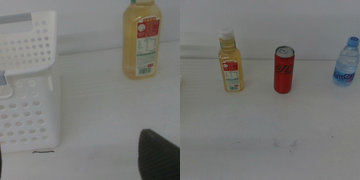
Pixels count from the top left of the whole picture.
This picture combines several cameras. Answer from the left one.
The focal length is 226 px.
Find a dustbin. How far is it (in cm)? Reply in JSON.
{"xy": [22, 95], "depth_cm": 26.3}
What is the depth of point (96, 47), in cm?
63.2
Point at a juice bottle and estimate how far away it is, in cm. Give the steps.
Pixel: (142, 43)
Edge pixels: (123, 39), (159, 40)
Size in pixels = √((159 − 123)² + (40 − 39)²) = 36 px
Real size ≈ 6.4 cm
Distance = focal length × real size ÷ size in pixels = 226 × 6.4 ÷ 36 = 40.2 cm
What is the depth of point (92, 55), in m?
0.609
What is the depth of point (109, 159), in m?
0.309
